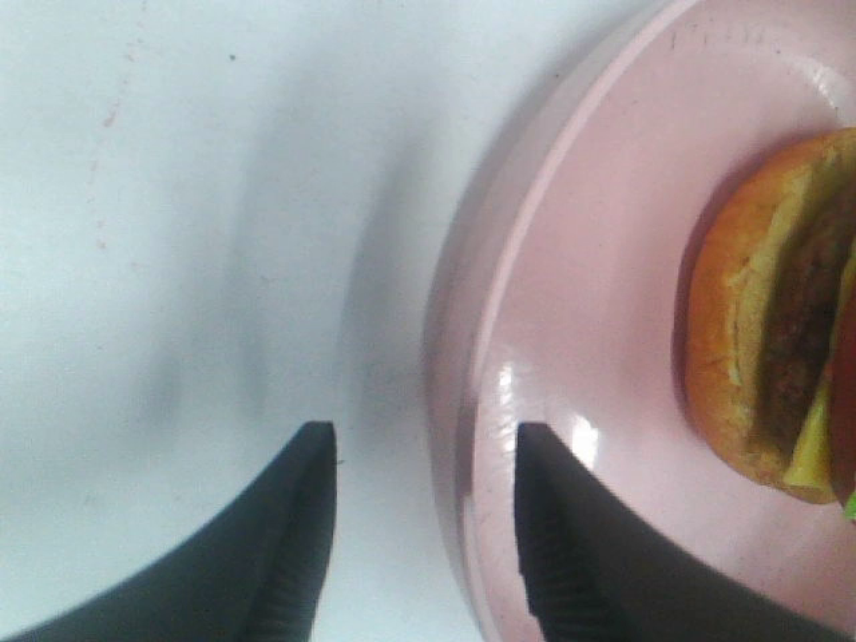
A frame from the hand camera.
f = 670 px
Report the burger's offset above or below the gripper's aim line in the end effector's frame. Give it in centimetres. Answer: 0.7 cm up
Where is the pink plate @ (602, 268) vertically relative to where my hand is pointing, in the wrist camera image? Give it in centimetres. Answer: 1.6 cm up
Relative to the gripper, how far over to the left or right is the pink plate? Give it in centimetres. Answer: 4.7 cm right
Determine the left-right offset of the burger from the fingertips. Give it in centimetres. Answer: 8.5 cm right
